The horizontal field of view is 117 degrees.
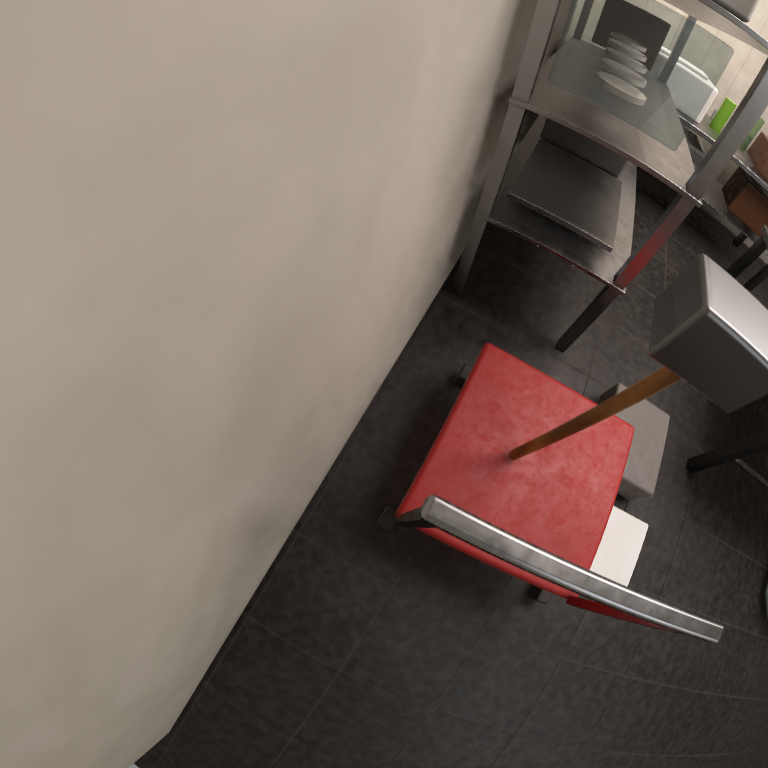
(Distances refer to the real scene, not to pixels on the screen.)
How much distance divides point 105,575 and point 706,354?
82.2 cm

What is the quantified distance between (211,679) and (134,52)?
1.804 m

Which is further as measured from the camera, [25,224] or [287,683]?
[287,683]

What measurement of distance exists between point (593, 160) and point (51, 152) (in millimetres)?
2127

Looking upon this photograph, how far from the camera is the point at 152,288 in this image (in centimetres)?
26.6

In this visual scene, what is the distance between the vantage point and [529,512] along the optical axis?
3.597ft

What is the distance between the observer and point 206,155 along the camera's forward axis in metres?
0.239

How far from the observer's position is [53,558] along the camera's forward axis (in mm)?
245

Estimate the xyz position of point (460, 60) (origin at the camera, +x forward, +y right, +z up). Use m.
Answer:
(0.533, 0.151, 0.638)

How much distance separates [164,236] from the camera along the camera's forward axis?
24.9cm

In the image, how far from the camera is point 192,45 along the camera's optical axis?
157 millimetres

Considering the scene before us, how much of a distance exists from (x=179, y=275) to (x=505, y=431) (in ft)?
3.638

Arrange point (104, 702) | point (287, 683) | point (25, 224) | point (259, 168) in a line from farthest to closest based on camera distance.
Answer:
point (287, 683) > point (104, 702) > point (259, 168) > point (25, 224)

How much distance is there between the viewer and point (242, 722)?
1.021 metres

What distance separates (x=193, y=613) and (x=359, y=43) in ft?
3.649

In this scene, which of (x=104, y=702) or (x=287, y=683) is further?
(x=287, y=683)

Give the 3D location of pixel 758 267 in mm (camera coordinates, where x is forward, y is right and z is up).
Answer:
(2231, 3690, 1148)

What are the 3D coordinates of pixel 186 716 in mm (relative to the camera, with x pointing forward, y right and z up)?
(996, -852, -1434)

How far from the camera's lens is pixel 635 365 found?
67.24 inches

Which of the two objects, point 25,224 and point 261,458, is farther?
point 261,458

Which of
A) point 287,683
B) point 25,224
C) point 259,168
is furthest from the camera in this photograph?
point 287,683

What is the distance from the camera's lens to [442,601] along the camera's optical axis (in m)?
1.279

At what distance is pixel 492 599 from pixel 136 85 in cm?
165.6
